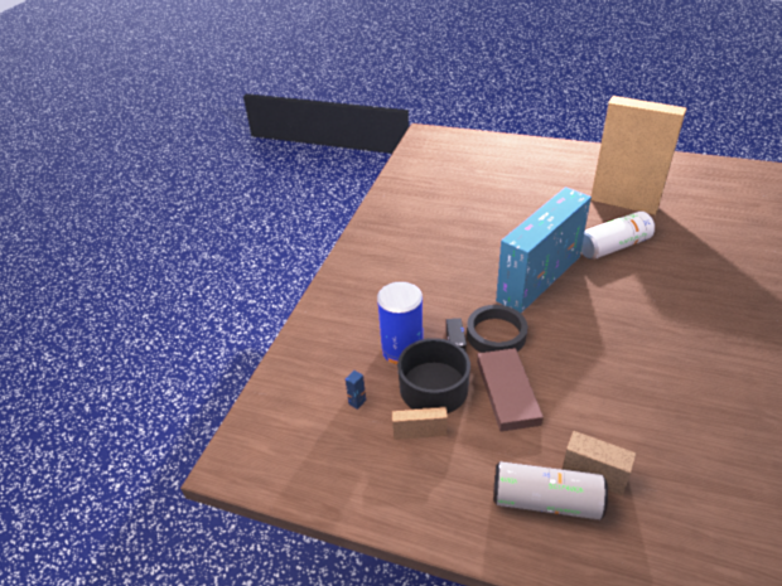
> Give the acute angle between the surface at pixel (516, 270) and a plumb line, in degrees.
0
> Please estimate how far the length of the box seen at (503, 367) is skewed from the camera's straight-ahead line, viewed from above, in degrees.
6
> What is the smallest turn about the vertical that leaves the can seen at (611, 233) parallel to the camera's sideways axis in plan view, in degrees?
26
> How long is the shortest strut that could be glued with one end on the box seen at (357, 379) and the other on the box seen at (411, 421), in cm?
6
